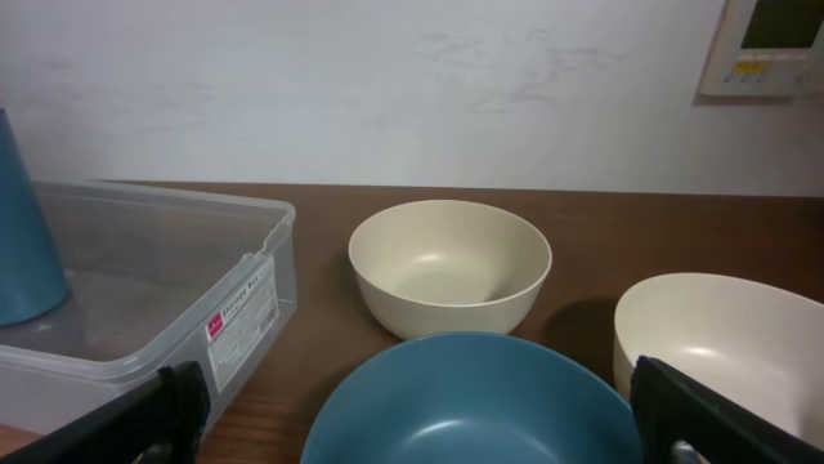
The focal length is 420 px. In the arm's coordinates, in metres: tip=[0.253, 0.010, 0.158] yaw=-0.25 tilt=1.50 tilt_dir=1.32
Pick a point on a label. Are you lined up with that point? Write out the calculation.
Label: at (238, 321)
Going straight down, the gripper lands: below the picture
Error right in the picture ≈ -0.112 m
Error up in the picture ≈ 0.141 m
Picture right, in the arm's axes = (cos(yaw), sin(yaw)) = (cos(-0.25), sin(-0.25)) = (0.969, -0.247)
Picture up, in the arm's axes = (-sin(yaw), cos(yaw)) = (0.247, 0.969)
Move = error right · picture right + error up · picture up = -0.112 · (0.969, -0.247) + 0.141 · (0.247, 0.969) = (-0.074, 0.164) m
Goal = tip + move = (0.253, 0.010) + (-0.074, 0.164) = (0.179, 0.174) m
Distance to move = √((-0.074)² + 0.164²) = 0.180 m
Lined up (within 0.02 m)? 0.180 ≥ 0.02, so no
